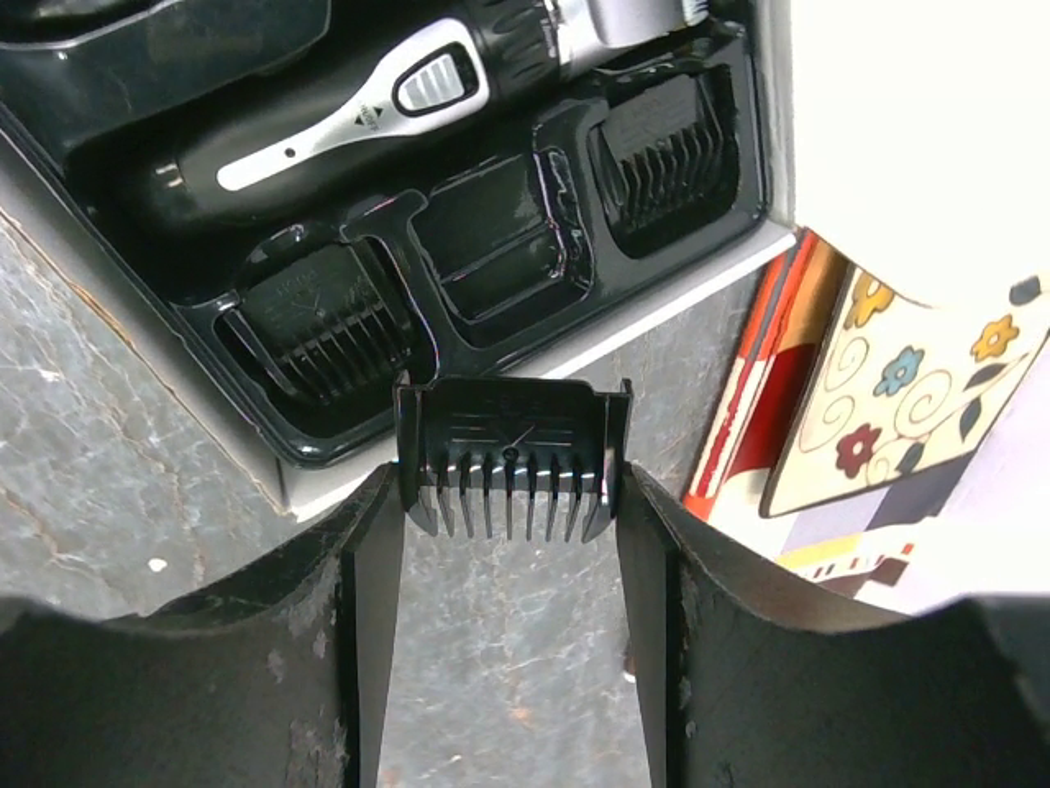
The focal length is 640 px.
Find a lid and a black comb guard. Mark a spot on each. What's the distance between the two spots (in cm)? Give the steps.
Lid: pixel (921, 99), depth: about 21.1 cm
Black comb guard: pixel (530, 447), depth: about 13.2 cm
Offset across the image: about 17.0 cm
Depth offset = 21.1 - 13.2 = 7.9 cm
Straight-line distance = sqrt(offset across the image^2 + depth offset^2) = sqrt(17.0^2 + 7.9^2) = 18.7 cm
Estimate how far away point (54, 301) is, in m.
0.206
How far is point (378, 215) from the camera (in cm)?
18.1
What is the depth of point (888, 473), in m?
0.443
